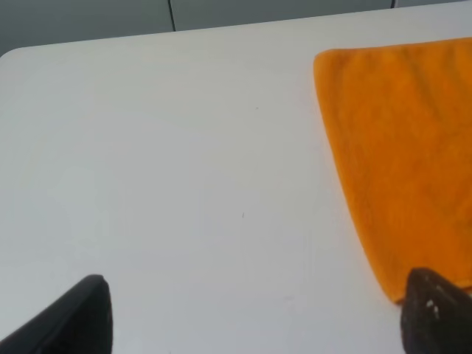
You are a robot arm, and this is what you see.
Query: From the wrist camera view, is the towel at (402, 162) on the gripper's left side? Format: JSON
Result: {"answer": false}
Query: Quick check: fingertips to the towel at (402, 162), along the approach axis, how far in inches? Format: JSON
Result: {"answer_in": 13.4}
